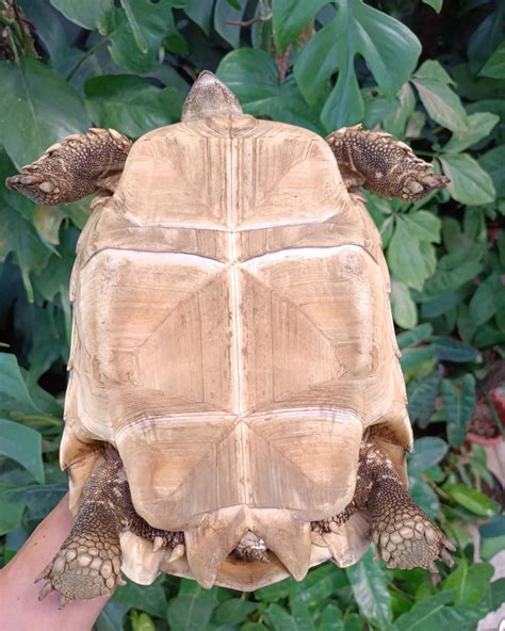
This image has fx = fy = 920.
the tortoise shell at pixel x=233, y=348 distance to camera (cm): 58
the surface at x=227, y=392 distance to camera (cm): 58
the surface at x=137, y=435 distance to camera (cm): 59
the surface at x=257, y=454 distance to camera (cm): 58
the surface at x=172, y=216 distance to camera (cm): 59
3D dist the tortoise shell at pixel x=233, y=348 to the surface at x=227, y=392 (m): 0.03
